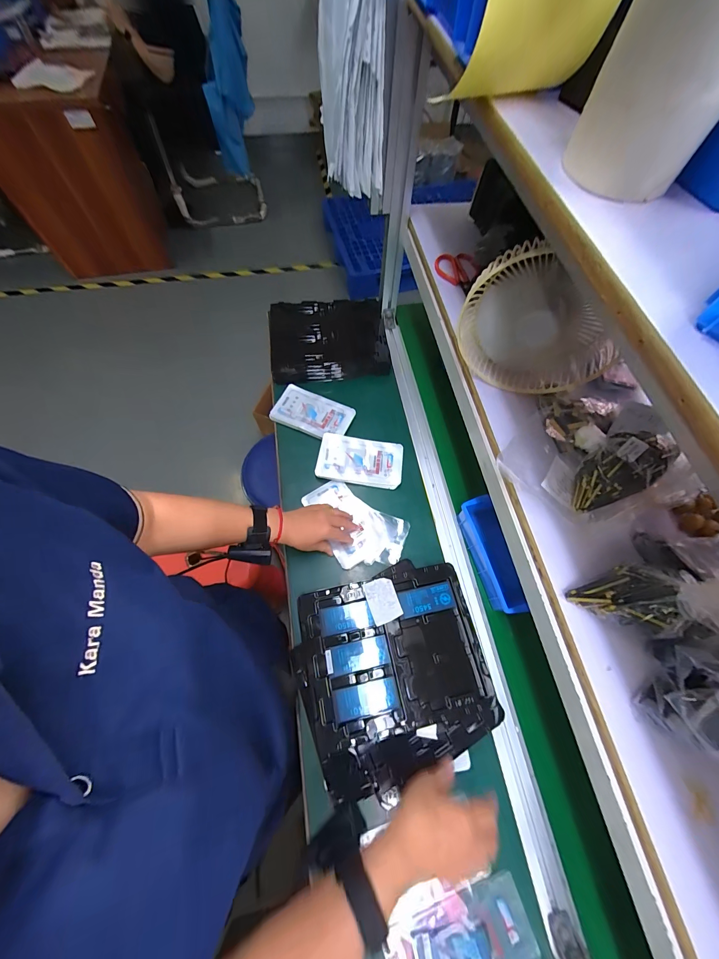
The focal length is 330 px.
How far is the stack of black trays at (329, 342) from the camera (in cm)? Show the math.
Endpoints: (269, 342), (386, 342)
True size ≈ 28.6 cm
Apparent size = 386 - 269 = 117 px
Distance from the camera = focal length × true size / apparent size = 330 × 28.6 / 117 = 80.7 cm
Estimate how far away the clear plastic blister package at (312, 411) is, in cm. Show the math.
Endpoints: (277, 401), (348, 429)
True size ≈ 17.0 cm
Apparent size = √((348 - 277)² + (429 - 401)²) = 76 px
Distance from the camera = focal length × true size / apparent size = 330 × 17.0 / 76 = 73.8 cm
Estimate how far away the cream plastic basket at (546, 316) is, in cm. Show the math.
Endpoints: (496, 258), (583, 385)
True size ≈ 19.9 cm
Apparent size = √((583 - 496)² + (385 - 258)²) = 154 px
Distance from the camera = focal length × true size / apparent size = 330 × 19.9 / 154 = 42.6 cm
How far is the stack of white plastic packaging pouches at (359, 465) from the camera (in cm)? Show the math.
Endpoints: (318, 455), (402, 468)
True size ≈ 17.9 cm
Apparent size = √((402 - 318)² + (468 - 455)²) = 85 px
Distance from the camera = focal length × true size / apparent size = 330 × 17.9 / 85 = 69.5 cm
